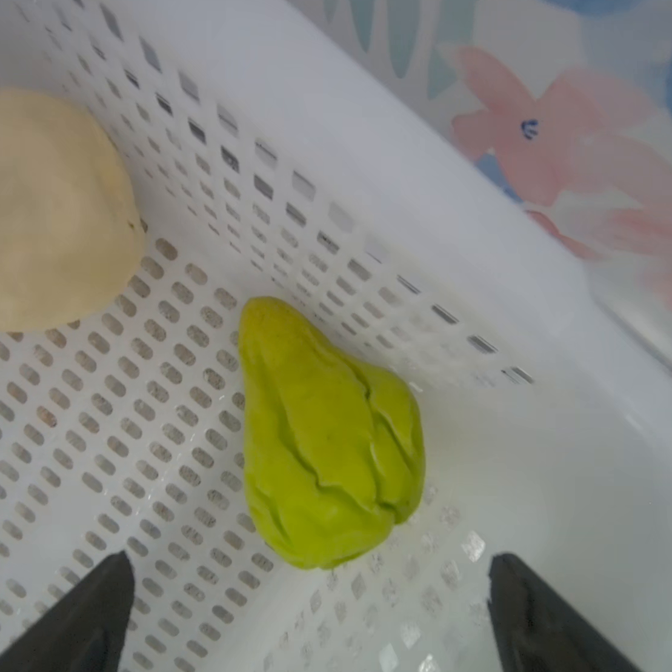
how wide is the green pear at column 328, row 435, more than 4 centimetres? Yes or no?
yes
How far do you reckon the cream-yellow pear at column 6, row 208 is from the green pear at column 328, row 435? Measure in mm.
113 millimetres
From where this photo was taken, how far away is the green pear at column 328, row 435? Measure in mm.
125 millimetres
